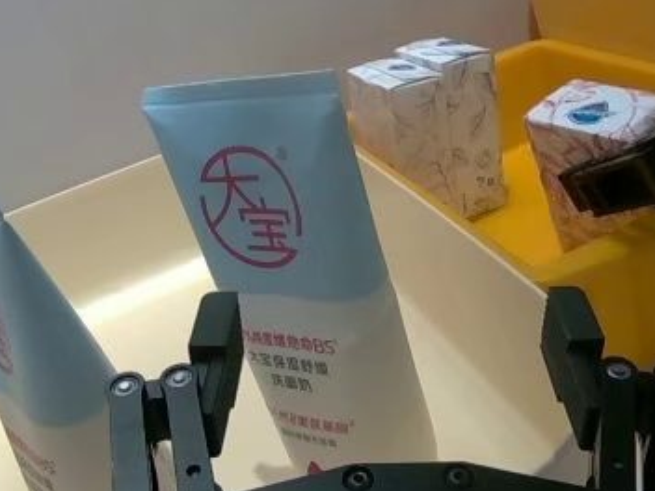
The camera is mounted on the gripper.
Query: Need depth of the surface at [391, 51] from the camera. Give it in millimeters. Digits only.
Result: 498
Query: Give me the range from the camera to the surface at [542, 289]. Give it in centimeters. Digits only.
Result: 25.9
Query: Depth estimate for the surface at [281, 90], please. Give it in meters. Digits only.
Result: 0.191
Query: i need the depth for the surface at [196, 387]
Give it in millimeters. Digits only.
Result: 158
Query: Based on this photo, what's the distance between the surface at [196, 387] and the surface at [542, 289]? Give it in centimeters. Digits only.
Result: 14.6
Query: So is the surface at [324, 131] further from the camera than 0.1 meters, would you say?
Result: Yes.
